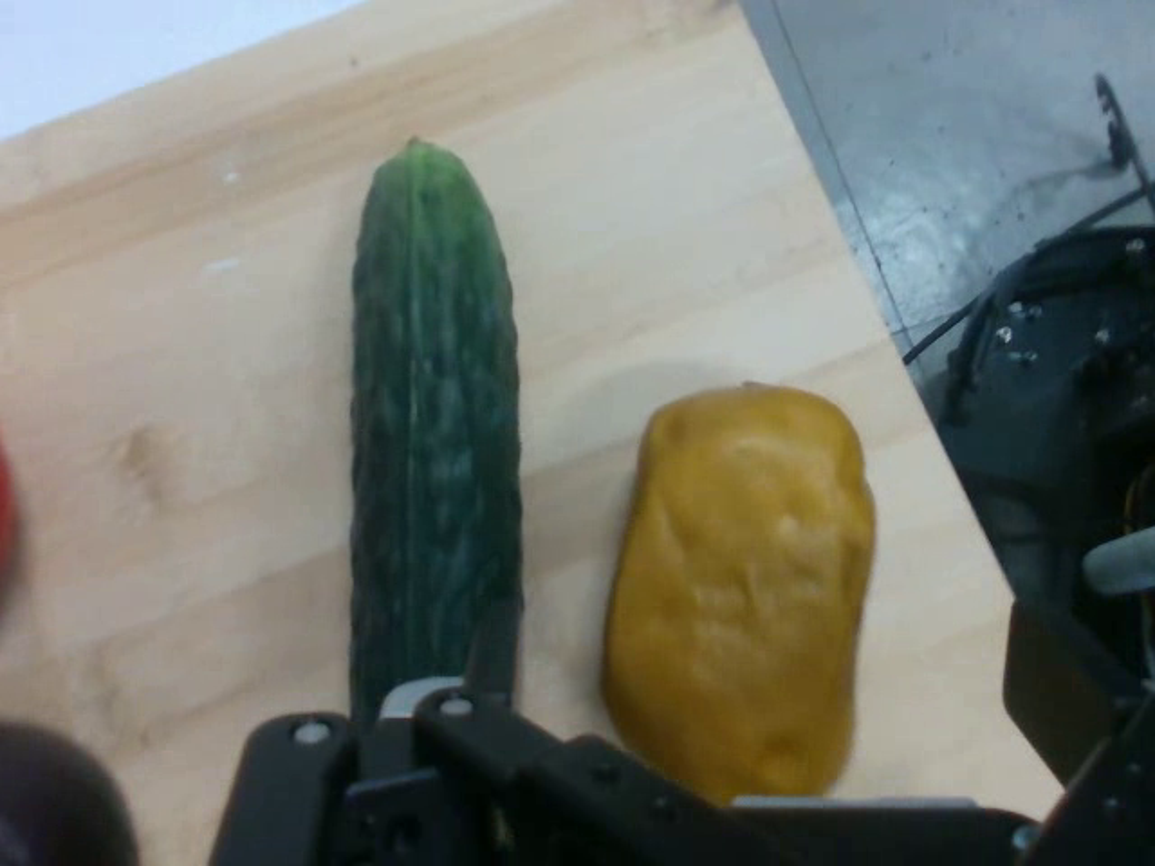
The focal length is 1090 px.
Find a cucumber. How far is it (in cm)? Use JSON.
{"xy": [435, 415], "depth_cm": 22.6}
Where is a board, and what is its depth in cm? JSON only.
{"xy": [183, 469], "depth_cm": 28.0}
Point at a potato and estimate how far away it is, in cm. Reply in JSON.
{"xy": [740, 578], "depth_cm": 21.8}
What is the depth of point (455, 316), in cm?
23.2
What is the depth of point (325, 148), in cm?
29.6
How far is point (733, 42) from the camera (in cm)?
29.6
